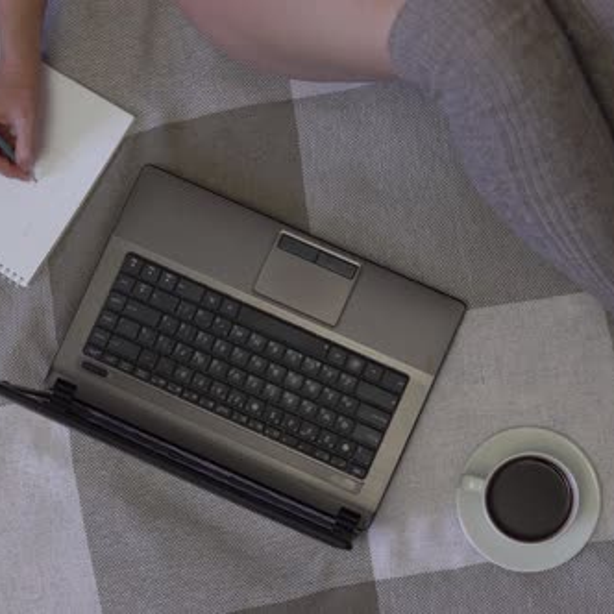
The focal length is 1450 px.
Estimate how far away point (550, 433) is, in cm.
139.1
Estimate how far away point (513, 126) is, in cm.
124.8
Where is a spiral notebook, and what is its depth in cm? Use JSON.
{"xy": [21, 204], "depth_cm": 144.1}
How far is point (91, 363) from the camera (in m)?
1.416
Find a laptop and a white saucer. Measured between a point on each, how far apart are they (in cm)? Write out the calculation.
Laptop: at (246, 359), depth ≈ 140.1 cm
White saucer: at (511, 546), depth ≈ 136.8 cm
Gap across the image ≈ 30.8 cm
Depth gap = 140.1 - 136.8 = 3.3 cm
Straight-line distance = √(gap across the image² + depth gap²) = √(30.8² + 3.3²) = 31.0 cm
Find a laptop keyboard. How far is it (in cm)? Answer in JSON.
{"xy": [246, 365], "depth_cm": 140.1}
